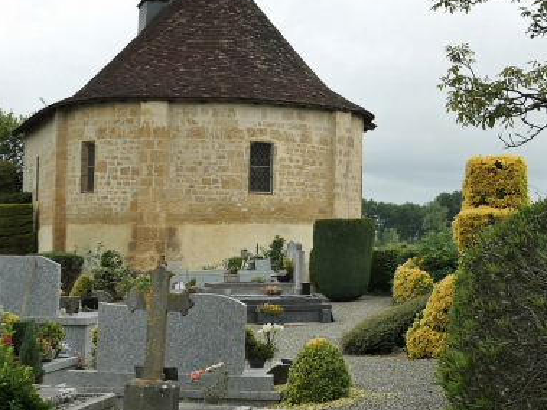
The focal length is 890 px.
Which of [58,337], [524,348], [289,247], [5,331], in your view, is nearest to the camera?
[524,348]

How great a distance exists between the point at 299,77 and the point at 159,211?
6025 millimetres

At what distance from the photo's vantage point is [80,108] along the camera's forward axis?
26008 mm

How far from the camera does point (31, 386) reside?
4627mm

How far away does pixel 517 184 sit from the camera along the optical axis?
15.9 meters

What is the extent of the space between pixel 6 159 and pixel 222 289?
2276 centimetres

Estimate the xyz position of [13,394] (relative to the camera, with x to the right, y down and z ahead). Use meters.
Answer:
(-1.34, 0.98, 4.50)

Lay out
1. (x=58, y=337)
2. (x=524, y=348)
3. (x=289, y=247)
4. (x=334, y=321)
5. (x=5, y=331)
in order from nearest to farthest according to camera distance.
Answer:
(x=524, y=348) → (x=5, y=331) → (x=58, y=337) → (x=334, y=321) → (x=289, y=247)

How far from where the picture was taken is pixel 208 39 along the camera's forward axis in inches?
1057

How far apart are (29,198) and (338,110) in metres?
11.7

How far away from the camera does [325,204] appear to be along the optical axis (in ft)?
86.1

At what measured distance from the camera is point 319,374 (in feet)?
31.8

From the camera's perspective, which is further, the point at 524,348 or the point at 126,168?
the point at 126,168

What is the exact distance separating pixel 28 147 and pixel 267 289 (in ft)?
49.6

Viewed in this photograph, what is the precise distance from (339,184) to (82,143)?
7.69 meters

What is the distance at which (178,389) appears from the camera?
25.6 feet

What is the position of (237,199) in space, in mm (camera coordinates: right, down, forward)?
(-1033, -143, 25269)

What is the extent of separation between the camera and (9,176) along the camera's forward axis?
33.2 m

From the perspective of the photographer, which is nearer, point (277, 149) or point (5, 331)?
point (5, 331)

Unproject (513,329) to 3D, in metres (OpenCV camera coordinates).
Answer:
(1.26, 0.66, 4.82)

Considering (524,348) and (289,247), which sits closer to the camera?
(524,348)

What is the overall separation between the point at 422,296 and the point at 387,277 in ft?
30.6

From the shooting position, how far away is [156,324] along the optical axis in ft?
26.4
